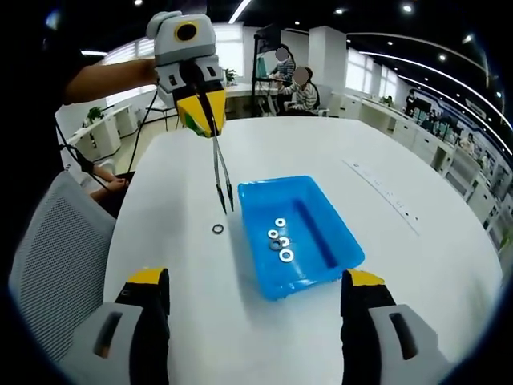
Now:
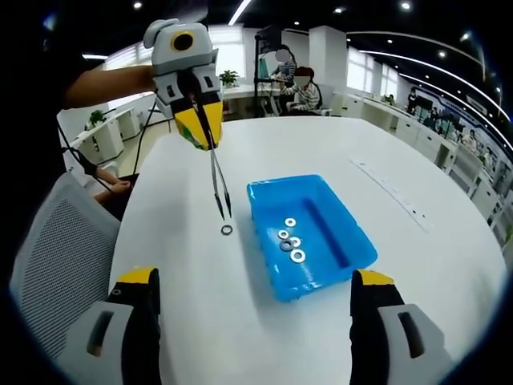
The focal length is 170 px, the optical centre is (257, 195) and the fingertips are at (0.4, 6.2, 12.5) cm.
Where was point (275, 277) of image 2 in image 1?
[263, 276]
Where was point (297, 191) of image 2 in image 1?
[288, 192]
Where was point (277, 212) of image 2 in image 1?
[268, 212]
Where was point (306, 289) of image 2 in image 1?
[292, 288]
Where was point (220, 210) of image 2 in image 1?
[221, 203]
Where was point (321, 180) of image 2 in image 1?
[311, 181]
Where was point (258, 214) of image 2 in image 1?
[248, 214]
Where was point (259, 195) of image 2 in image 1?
[249, 195]
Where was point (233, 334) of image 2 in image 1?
[223, 331]
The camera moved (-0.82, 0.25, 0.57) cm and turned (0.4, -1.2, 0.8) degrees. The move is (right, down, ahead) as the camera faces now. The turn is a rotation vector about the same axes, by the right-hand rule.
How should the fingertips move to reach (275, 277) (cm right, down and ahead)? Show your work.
Same point in image 1: (263, 276)
Lens distortion: small
Without the rotation = (263, 276) rotated by (-0.4, 1.2, -0.8) degrees = (268, 277)
Parallax in x = 268 - 275 = -7 px, too small to triangulate
Depth: about 14.5 cm
Right of the camera: about 1.6 cm
Down from the camera: about 7.7 cm
Offset = (right, down, depth) - fingertips = (1.6, 7.7, 14.5) - (0.4, 6.2, 12.5) = (1.2, 1.5, 2.0) cm
Is that point where the fingertips would close? no
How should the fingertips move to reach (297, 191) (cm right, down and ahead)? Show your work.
Same point in image 1: (288, 192)
Lens distortion: small
Without the rotation = (288, 192) rotated by (-0.4, 1.2, -0.8) degrees = (292, 193)
Parallax in x = 292 - 297 = -5 px, too small to triangulate
Depth: about 27.7 cm
Right of the camera: about 6.6 cm
Down from the camera: about -0.8 cm
Offset = (right, down, depth) - fingertips = (6.6, -0.8, 27.7) - (0.4, 6.2, 12.5) = (6.2, -7.0, 15.2) cm
Is that point where the fingertips would close? no
